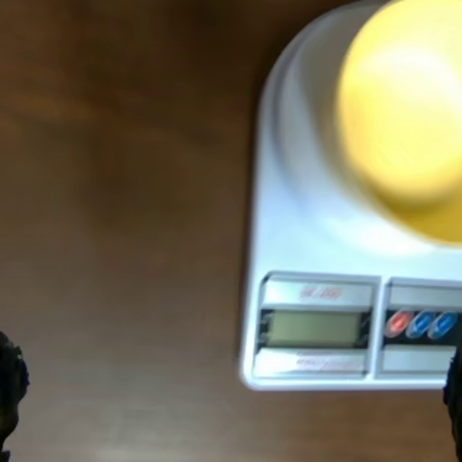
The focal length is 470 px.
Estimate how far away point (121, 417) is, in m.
0.247
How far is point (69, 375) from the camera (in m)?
0.242
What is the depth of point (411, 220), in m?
0.244
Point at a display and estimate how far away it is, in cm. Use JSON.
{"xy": [301, 329], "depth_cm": 25.6}
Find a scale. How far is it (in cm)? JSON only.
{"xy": [365, 302], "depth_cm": 26.4}
